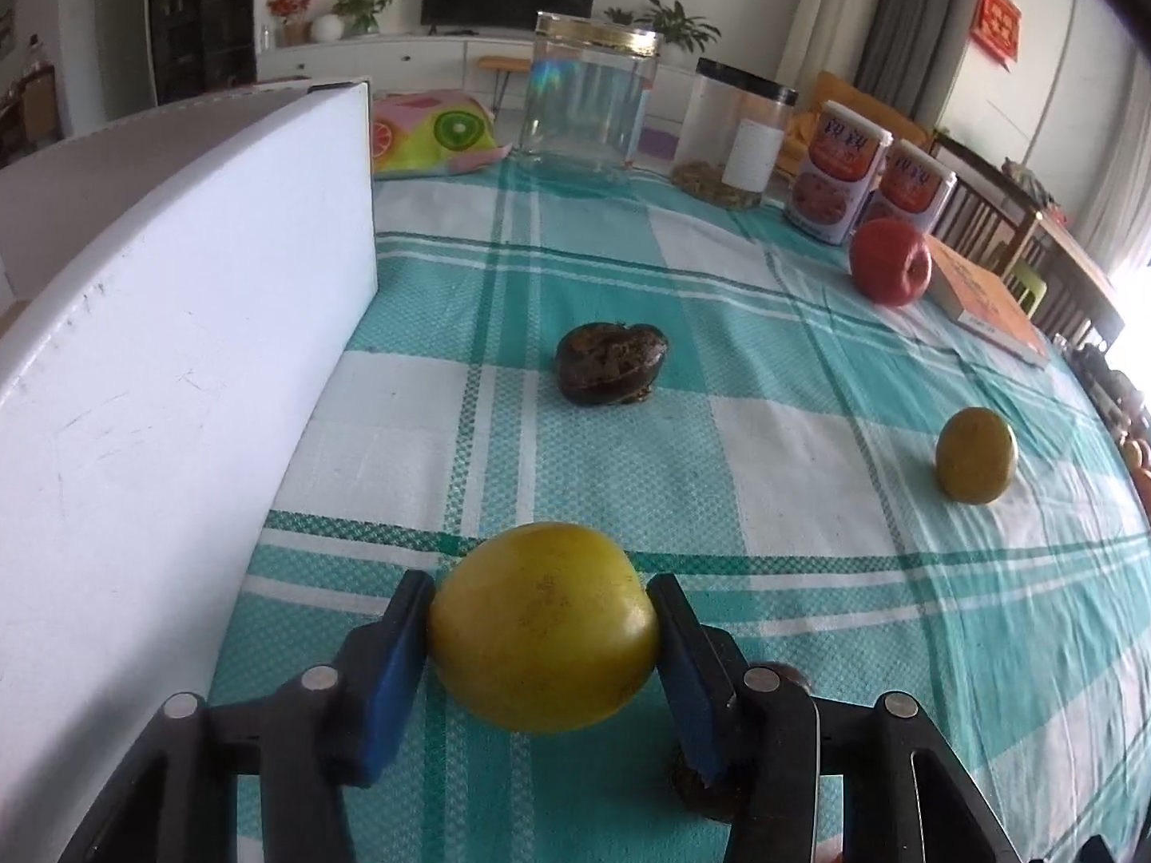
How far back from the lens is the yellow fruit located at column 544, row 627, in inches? 3.6
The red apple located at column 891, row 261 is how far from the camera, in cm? 26.3
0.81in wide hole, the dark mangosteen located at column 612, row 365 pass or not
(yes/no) No.
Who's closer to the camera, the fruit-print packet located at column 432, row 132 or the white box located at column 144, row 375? white box
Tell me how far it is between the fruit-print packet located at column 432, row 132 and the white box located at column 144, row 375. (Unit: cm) 29.5
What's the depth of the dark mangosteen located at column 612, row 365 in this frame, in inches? 6.7
